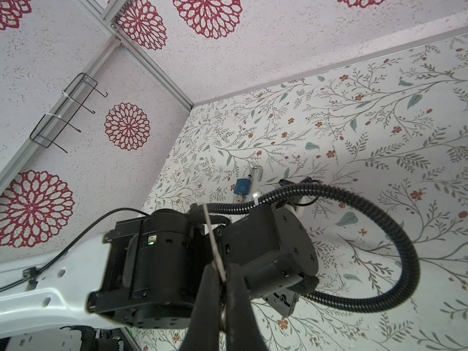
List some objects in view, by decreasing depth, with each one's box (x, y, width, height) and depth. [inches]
black wire hook rack: [29, 72, 79, 81], 24.7 in
blue padlock: [234, 175, 17, 21], 19.6 in

